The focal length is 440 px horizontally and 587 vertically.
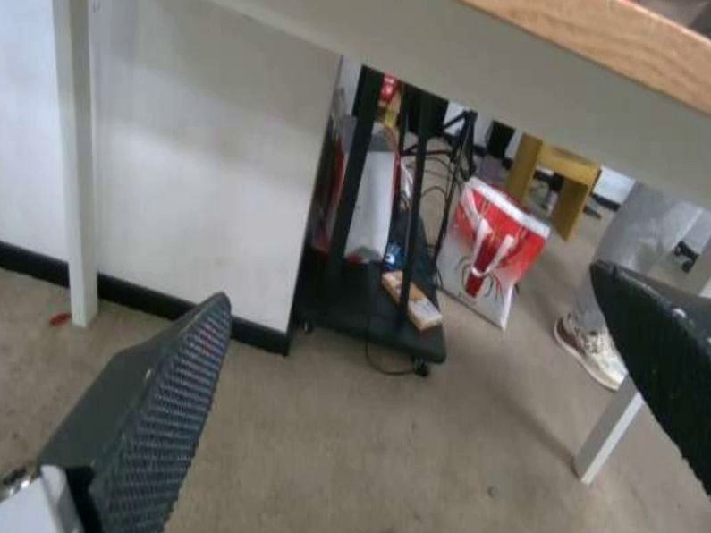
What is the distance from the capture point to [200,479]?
78.4 cm

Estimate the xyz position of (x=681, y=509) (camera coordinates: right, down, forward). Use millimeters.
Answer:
(853, 476, 1096)

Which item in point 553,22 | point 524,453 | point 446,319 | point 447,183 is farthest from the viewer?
point 447,183

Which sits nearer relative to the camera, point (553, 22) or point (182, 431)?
point (182, 431)

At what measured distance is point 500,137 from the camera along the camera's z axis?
2.50 m

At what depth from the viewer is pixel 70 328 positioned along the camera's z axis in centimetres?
92.8

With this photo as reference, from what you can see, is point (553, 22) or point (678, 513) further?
point (678, 513)

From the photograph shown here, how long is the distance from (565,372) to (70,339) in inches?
53.73

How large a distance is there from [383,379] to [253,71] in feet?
2.05

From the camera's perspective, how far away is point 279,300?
1.00 meters

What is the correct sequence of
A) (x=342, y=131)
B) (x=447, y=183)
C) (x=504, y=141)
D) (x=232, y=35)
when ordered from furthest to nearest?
(x=504, y=141), (x=447, y=183), (x=342, y=131), (x=232, y=35)

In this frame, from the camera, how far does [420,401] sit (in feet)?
3.57

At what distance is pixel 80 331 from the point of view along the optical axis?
92.8 cm

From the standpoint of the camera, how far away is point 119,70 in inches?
31.99

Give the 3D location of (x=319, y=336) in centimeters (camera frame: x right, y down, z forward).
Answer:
(-8.9, 13.8, 113.9)

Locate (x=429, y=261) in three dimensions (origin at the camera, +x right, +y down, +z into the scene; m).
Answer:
(0.253, -0.011, 1.445)

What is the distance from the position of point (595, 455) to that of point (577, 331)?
593mm

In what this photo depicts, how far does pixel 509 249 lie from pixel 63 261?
119.0 centimetres

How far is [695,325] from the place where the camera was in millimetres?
79

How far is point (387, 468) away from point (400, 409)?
0.15m

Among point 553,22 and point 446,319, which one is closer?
point 553,22

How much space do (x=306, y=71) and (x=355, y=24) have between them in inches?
24.00

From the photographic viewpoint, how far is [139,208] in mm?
920
